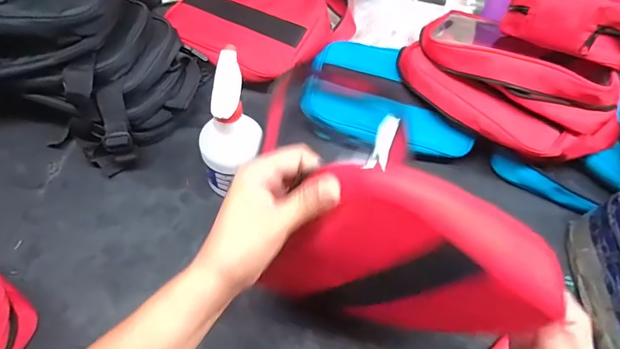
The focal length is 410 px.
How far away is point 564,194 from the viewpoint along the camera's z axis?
0.553 meters

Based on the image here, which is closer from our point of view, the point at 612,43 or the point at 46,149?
the point at 612,43

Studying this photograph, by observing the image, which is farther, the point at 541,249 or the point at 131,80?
the point at 131,80

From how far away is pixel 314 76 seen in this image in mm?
586

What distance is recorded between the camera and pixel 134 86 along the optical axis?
0.531 m

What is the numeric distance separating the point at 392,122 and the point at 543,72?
0.627ft

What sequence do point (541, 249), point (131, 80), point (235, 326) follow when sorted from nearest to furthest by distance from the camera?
point (541, 249) → point (235, 326) → point (131, 80)

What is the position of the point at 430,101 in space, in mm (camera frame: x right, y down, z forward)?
(165, -100, 566)

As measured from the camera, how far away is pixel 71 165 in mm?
564

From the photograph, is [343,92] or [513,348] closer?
[513,348]

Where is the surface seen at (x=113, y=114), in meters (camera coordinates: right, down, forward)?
(-0.248, -0.076, 0.519)

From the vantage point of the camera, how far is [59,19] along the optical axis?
0.455 metres

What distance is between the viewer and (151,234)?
1.721ft

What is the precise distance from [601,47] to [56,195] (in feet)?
2.332

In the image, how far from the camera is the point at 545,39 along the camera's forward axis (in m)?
0.521

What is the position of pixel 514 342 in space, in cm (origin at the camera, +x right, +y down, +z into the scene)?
(18.3, 14.9, 36.7)

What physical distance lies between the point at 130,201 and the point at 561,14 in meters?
0.586

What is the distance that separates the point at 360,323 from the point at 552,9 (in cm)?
44.1

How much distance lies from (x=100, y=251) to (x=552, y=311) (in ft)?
1.554

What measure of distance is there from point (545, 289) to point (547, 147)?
0.341 metres

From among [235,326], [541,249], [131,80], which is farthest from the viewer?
[131,80]

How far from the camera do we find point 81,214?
52.7 centimetres

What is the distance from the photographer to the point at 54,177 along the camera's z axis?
21.85 inches
